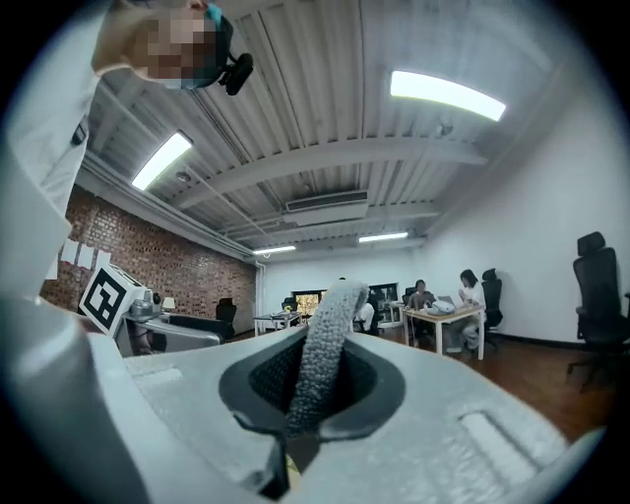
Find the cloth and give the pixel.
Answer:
[329,325]

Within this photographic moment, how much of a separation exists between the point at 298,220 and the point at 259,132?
1.733 metres

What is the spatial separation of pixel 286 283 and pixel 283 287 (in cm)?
17.7

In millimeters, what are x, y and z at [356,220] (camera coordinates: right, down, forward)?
(891, -719, 3216)

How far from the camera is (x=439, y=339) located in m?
1.303

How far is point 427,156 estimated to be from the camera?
1.461 metres

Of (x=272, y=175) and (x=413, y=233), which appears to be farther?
(x=413, y=233)

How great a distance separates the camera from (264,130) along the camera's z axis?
145.0cm

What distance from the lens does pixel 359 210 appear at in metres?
2.745

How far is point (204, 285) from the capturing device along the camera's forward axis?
3.009m

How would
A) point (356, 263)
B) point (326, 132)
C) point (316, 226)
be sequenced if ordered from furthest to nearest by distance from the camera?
point (356, 263) > point (316, 226) > point (326, 132)

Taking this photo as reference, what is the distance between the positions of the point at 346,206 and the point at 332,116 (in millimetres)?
1490

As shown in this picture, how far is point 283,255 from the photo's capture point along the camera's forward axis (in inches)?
187.66

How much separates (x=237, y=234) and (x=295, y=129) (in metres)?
2.986

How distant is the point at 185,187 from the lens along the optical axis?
2.031 m

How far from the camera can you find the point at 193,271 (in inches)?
108.63

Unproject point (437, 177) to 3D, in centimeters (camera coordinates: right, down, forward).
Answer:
(233.4, -146.3, 222.4)

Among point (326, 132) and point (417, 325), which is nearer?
point (326, 132)
